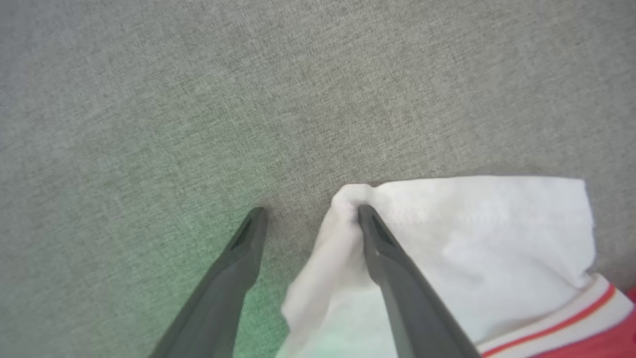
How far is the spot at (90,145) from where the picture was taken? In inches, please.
It's 4.2 inches away.
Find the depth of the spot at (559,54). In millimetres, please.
Roughly 100 millimetres.
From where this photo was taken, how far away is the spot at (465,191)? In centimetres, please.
Its depth is about 9.9 centimetres.
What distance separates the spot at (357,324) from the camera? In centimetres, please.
I'd say 10.4 centimetres.
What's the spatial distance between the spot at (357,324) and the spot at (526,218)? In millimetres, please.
That's roughly 83 millimetres.
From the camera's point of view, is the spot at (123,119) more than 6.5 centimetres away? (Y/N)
Y.
